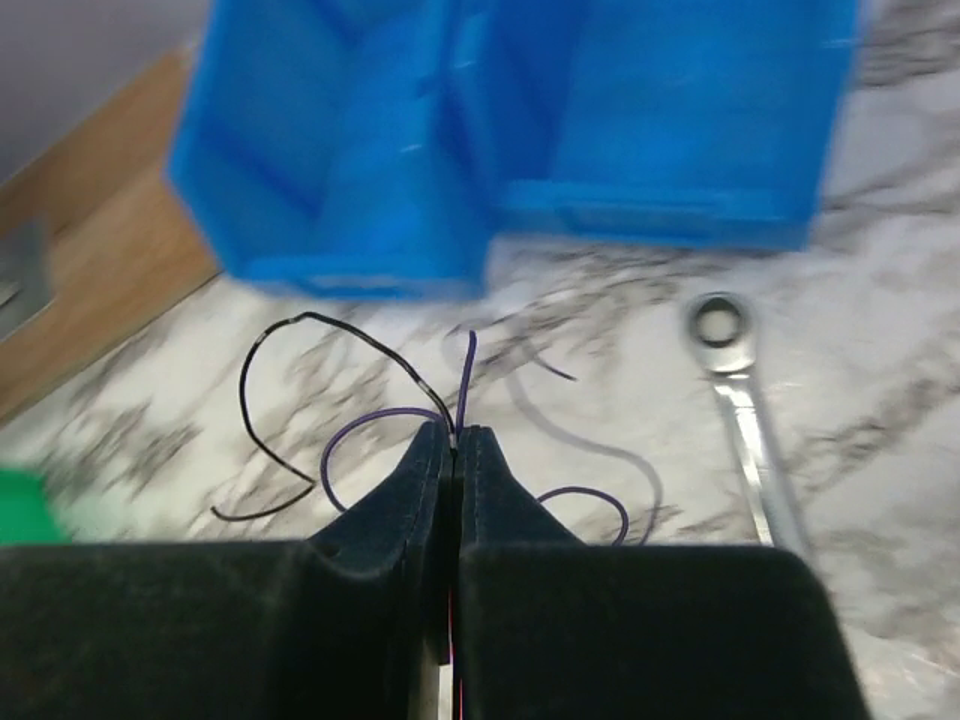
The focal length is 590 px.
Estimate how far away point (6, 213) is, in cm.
51.7
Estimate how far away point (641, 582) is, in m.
0.03
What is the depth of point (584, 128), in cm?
34.3
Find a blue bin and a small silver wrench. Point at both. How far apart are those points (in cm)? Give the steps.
Blue bin: pixel (651, 120), depth: about 33.0 cm
Small silver wrench: pixel (722, 321), depth: about 28.7 cm
Offset across the image: about 11.8 cm
Depth offset = 33.0 - 28.7 = 4.3 cm
Total distance = sqrt(offset across the image^2 + depth offset^2) = sqrt(11.8^2 + 4.3^2) = 12.6 cm
